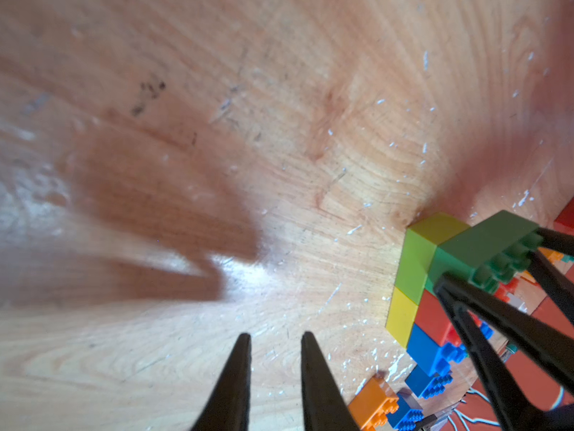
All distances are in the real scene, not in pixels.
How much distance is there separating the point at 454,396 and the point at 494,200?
589 millimetres

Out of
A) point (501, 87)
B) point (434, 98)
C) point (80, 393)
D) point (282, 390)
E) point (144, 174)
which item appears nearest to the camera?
point (144, 174)

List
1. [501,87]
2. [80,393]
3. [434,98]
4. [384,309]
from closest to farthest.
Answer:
[80,393] → [434,98] → [501,87] → [384,309]

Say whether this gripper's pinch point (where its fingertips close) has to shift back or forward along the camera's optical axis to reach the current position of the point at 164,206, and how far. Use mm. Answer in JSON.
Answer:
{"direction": "back", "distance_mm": 22}

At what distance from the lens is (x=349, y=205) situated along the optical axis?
0.118 m

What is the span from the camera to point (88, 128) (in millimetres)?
57

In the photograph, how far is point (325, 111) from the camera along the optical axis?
8.8 centimetres

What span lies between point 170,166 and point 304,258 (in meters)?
0.073

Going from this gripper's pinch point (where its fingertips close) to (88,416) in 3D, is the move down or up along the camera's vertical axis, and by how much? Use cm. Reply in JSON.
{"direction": "down", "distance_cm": 2.8}

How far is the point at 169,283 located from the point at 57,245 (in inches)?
1.37

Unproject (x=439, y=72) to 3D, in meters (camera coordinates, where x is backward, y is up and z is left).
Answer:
(-0.108, 0.059, -0.066)

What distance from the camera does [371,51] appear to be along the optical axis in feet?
0.285

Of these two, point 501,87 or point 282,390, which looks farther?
point 282,390

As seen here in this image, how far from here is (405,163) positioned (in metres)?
0.124

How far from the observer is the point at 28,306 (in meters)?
0.068

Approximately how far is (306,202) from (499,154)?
6.05 inches

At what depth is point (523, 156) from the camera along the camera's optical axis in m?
0.190

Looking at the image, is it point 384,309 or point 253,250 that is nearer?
point 253,250

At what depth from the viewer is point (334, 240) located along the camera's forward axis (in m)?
0.123

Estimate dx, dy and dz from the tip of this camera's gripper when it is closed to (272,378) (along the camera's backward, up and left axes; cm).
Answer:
(-5.7, -4.7, 0.5)

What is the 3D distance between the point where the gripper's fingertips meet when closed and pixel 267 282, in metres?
0.026

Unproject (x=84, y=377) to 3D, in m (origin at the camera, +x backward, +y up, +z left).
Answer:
(-0.087, -0.056, 0.075)

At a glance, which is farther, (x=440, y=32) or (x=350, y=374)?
(x=350, y=374)

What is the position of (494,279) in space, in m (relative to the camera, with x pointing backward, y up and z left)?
(-0.142, -0.034, -0.116)

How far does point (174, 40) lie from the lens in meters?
0.058

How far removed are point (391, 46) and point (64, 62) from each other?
10.0 centimetres

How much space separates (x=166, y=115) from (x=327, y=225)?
8.0cm
